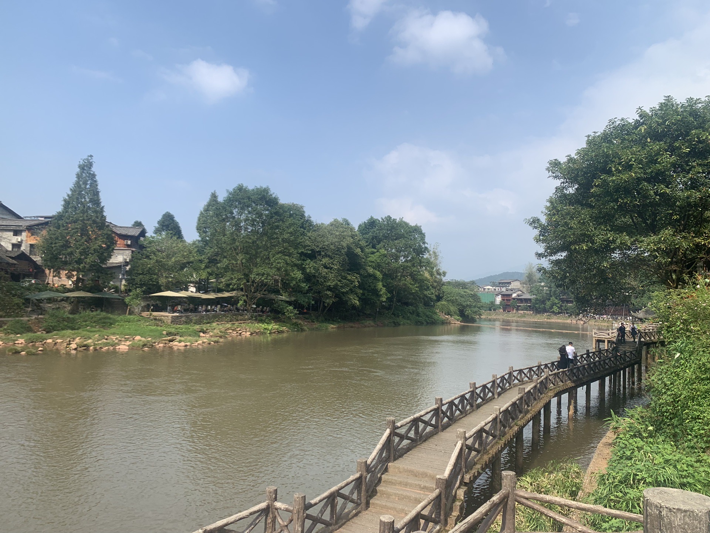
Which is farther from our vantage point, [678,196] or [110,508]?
[678,196]

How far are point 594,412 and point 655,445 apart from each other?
13227 millimetres

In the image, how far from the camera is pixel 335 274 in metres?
54.0

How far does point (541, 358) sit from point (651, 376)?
926 inches

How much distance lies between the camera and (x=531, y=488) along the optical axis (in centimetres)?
1162

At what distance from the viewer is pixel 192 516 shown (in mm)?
10555

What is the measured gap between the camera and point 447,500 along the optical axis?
9.18 metres

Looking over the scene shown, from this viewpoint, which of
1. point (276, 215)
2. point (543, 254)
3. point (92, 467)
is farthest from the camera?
point (276, 215)

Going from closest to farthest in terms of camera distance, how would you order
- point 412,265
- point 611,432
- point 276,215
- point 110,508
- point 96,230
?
point 110,508 → point 611,432 → point 96,230 → point 276,215 → point 412,265

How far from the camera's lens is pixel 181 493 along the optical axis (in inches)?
457

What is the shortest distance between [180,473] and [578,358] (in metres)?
22.6

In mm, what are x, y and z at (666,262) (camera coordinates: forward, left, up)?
(19266, -13921, 174)

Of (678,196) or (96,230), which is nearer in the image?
(678,196)

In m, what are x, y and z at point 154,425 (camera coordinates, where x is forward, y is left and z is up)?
(16.66, 7.76, -6.14)

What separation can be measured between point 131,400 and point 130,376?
4.73 metres

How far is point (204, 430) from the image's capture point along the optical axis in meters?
16.4

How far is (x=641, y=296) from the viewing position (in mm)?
30625

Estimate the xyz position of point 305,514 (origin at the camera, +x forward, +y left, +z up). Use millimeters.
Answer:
(7355, 849, -4230)

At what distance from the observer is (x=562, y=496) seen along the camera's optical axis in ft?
37.7

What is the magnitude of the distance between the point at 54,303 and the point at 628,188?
4380 centimetres

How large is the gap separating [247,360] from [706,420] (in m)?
26.1

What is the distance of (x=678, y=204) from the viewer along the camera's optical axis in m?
18.0

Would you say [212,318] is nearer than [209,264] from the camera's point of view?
Yes
